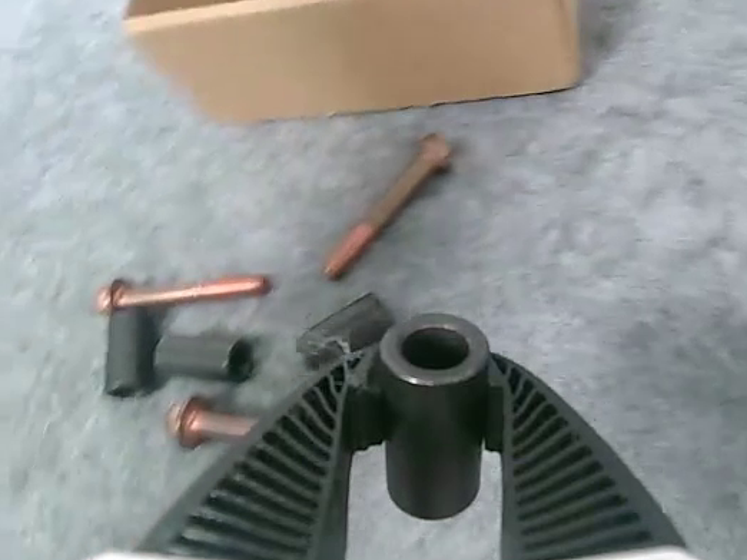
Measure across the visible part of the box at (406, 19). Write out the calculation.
True span ≈ 18.8 cm
Edge pixels: (125, 19), (578, 19)
Span in pixels = 578 − 125 = 453 px
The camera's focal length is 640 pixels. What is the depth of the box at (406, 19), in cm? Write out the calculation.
Depth = focal length × true span ÷ span in pixels = 640 × 18.8 ÷ 453 = 26.6 cm
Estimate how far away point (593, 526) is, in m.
0.086
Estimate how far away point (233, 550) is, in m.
0.079
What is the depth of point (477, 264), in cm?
25.5
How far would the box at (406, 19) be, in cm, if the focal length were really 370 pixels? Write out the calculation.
Depth = focal length × true span ÷ span in pixels = 370 × 18.8 ÷ 453 = 15.4 cm
